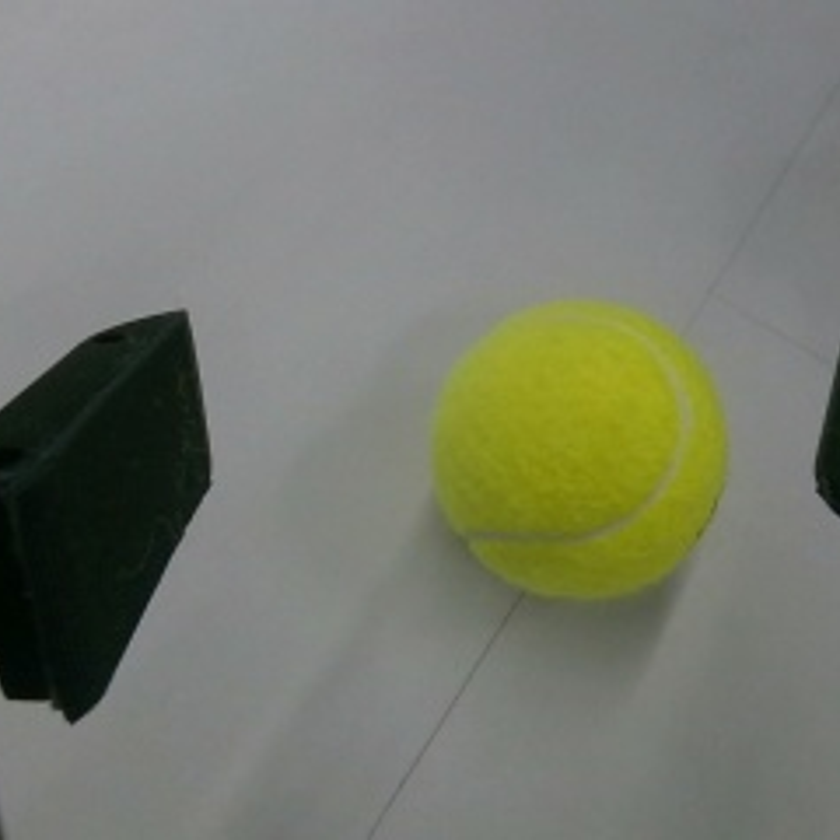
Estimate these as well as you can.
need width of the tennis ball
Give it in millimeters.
60mm
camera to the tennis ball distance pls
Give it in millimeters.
143mm from the camera.
